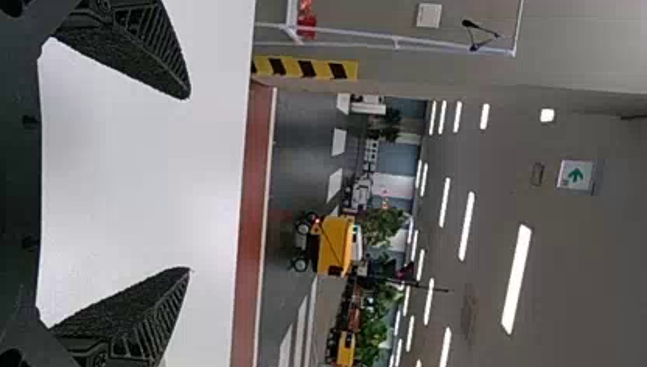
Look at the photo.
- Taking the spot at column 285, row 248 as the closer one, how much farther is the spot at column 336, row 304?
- 5.77 m.
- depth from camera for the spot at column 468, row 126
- 7.11 m.
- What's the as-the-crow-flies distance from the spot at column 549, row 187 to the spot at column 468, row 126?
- 4.04 m.
